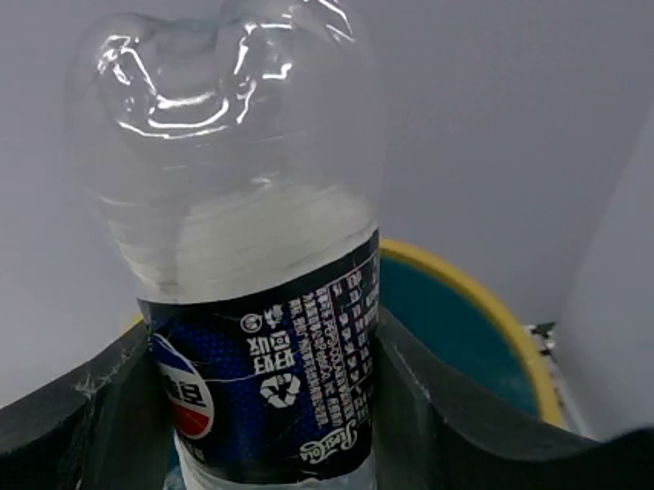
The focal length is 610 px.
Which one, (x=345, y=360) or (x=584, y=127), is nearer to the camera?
(x=345, y=360)

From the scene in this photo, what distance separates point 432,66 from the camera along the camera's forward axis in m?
0.459

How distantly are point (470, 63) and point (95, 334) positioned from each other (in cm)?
42.3

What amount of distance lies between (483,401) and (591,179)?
54.5 centimetres

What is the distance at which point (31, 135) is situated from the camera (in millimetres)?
428

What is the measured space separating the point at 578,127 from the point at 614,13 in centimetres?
10.1

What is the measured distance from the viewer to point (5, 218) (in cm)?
47.1

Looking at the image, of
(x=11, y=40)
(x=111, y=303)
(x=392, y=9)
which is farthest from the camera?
(x=111, y=303)

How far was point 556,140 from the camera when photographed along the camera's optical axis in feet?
1.752

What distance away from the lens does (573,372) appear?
0.705 m

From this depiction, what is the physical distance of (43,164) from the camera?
0.446 meters

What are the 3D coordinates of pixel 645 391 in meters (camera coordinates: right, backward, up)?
(0.301, -0.587, -0.139)

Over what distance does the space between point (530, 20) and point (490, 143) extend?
10.7 cm

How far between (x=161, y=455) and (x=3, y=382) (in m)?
0.580

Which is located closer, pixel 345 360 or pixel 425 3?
pixel 345 360

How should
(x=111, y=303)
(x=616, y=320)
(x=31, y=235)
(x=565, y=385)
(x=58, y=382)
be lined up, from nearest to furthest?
(x=58, y=382)
(x=31, y=235)
(x=111, y=303)
(x=616, y=320)
(x=565, y=385)

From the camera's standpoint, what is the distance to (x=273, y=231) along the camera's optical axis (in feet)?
0.409

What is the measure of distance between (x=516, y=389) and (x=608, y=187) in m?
0.329

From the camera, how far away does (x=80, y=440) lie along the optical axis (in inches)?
3.02

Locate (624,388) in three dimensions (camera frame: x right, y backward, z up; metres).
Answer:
(0.298, -0.621, -0.144)

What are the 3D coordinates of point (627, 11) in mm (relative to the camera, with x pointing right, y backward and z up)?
(224, -461, 175)

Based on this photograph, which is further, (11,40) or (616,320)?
(616,320)

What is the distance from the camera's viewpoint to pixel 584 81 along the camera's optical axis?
1.631 feet
